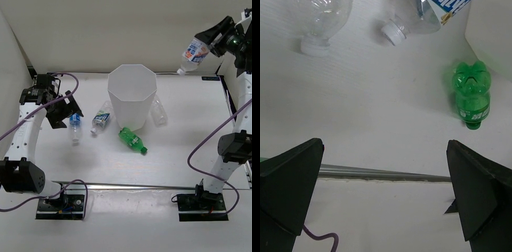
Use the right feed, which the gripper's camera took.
From the fingertips, how far forward (along the gripper axis) is the green bottle at (471, 91)? 18.2 cm forward.
Left or right: where is the green bottle at (471, 91) relative to the jaws? My answer: right.
